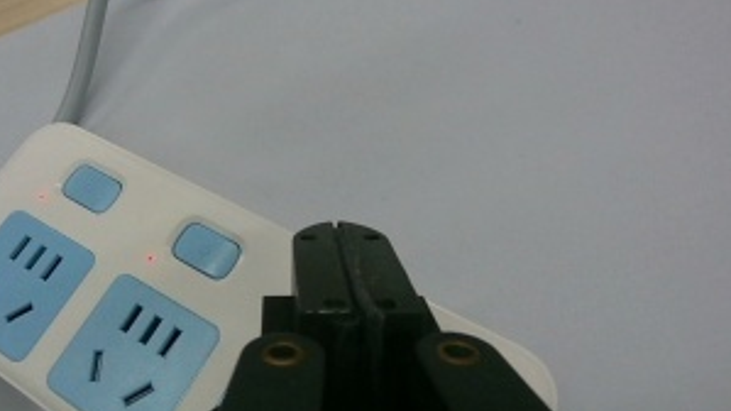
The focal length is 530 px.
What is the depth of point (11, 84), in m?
0.217
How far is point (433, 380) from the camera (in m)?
0.066
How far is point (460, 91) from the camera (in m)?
0.188
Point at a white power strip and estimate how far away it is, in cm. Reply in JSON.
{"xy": [20, 272], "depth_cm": 14.6}
